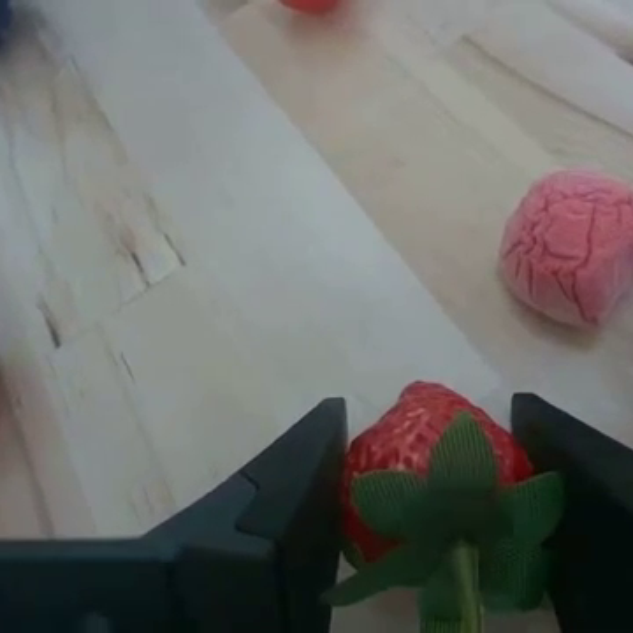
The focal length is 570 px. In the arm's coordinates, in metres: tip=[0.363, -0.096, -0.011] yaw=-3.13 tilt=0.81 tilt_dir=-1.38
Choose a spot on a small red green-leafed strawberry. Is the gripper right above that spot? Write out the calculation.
Small red green-leafed strawberry: at (449, 507)
Going straight down, the gripper lands at: (431, 416)
Gap right in the picture ≈ 0.004 m
Gap up in the picture ≈ -0.019 m
Picture right, in the arm's axes = (cos(yaw), sin(yaw)) = (cos(-3.13), sin(-3.13)) = (-1.000, -0.012)
Picture up, in the arm's axes = (-sin(yaw), cos(yaw)) = (0.012, -1.000)
Move = gap right * picture right + gap up * picture up = 0.004 * (-1.000, -0.012) + (-0.019) * (0.012, -1.000) = (-0.004, 0.019) m
New position = tip + move = (0.363, -0.096) + (-0.004, 0.019) = (0.359, -0.077) m
Distance to move = sqrt((-0.004)^2 + 0.019^2) = 0.019 m
Lined up (within 0.02 m)? 0.019 < 0.02, so yes
